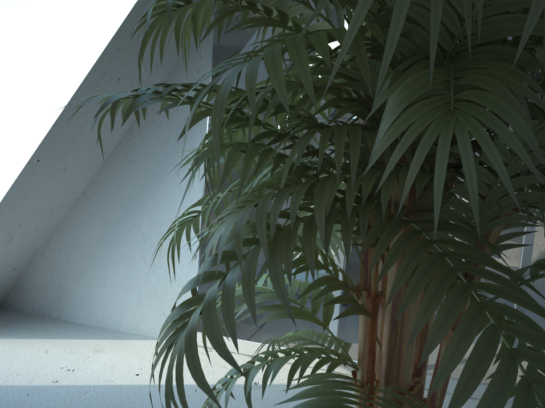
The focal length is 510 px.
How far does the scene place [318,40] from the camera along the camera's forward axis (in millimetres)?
440

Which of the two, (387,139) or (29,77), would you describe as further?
(29,77)

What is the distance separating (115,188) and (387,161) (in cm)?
184

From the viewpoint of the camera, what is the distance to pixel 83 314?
228 centimetres

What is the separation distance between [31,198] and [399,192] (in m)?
1.78

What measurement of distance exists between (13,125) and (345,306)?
1368 mm

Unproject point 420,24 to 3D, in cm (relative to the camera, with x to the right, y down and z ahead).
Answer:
(16, -19, 53)

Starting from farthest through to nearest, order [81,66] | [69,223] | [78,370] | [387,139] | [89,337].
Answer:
[69,223] > [89,337] > [78,370] > [81,66] > [387,139]

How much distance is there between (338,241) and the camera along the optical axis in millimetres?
1026

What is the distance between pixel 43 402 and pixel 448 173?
1519 millimetres

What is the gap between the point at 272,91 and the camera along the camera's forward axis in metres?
0.70

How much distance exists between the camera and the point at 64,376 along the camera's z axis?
1.76 meters

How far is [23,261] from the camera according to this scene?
227cm

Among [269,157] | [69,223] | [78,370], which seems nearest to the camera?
[269,157]

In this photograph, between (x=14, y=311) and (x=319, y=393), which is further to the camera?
(x=14, y=311)

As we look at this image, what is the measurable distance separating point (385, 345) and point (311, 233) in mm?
222

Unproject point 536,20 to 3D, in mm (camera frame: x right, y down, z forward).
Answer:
(138, -96, 264)

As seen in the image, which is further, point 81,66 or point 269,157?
point 81,66

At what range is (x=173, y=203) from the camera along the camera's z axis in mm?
2112

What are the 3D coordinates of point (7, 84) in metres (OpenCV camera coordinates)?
(-0.92, -0.42, 1.77)

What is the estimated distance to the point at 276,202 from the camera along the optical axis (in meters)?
0.53

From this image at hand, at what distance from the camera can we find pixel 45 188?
1984 mm

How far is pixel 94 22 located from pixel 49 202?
2.61 ft
